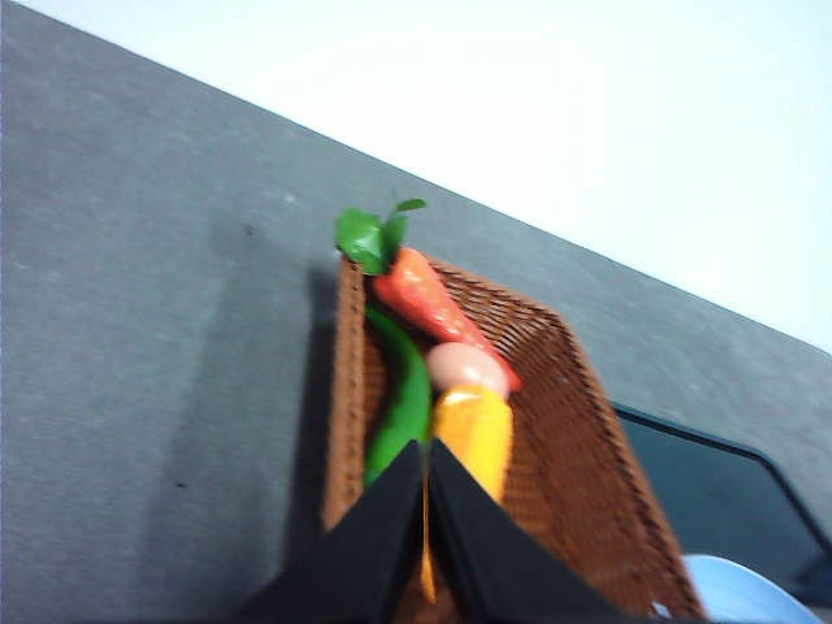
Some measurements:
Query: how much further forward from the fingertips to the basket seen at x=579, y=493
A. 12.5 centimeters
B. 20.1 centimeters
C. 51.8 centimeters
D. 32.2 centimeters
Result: B.
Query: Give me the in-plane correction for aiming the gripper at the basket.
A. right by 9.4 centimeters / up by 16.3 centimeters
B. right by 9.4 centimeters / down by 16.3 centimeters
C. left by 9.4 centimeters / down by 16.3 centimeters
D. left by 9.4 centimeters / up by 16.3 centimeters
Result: B.
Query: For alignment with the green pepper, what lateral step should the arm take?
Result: left by 1.2 centimeters
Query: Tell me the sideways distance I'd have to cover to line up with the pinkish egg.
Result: right by 1.8 centimeters
